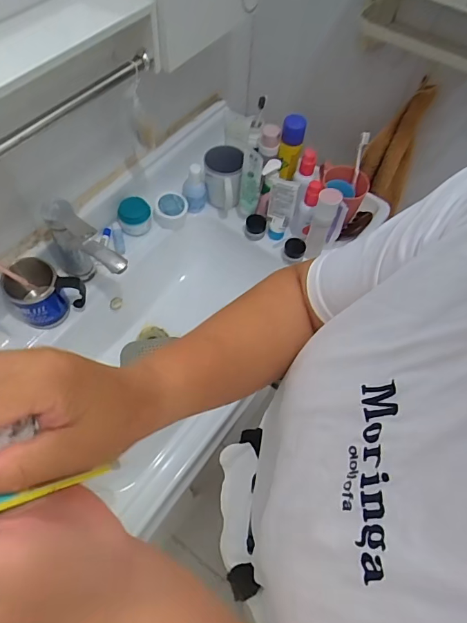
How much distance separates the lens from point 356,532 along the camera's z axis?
0.23 metres

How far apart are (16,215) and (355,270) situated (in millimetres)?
615

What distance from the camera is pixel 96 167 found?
0.86 meters

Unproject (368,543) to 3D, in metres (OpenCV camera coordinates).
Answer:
(0.072, 0.123, 0.224)

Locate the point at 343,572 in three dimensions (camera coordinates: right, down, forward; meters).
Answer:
(0.060, 0.142, 0.230)

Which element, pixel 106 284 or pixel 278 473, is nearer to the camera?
pixel 278 473

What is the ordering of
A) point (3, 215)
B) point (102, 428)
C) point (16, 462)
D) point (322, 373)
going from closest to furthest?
1. point (16, 462)
2. point (102, 428)
3. point (322, 373)
4. point (3, 215)

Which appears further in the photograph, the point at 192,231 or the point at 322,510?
the point at 192,231

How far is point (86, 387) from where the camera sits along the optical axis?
9.01 inches

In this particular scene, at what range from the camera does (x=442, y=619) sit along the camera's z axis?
0.18 meters

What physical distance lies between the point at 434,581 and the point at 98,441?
0.18 meters

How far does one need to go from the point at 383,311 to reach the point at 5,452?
0.24m

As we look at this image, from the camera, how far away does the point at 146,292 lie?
873mm

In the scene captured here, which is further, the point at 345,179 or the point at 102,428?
the point at 345,179

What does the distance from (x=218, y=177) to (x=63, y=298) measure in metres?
0.37

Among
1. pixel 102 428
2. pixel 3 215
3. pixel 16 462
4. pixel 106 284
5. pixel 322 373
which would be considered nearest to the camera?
pixel 16 462

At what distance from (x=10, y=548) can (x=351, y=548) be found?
6.75 inches

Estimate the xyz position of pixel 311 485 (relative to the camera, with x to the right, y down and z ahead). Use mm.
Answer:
(51, 113, 275)

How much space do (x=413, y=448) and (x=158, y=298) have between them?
712 millimetres

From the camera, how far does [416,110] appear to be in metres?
0.81

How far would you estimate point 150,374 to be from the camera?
10.72 inches

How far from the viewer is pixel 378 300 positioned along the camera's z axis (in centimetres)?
29.7

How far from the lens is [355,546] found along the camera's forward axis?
0.750 ft
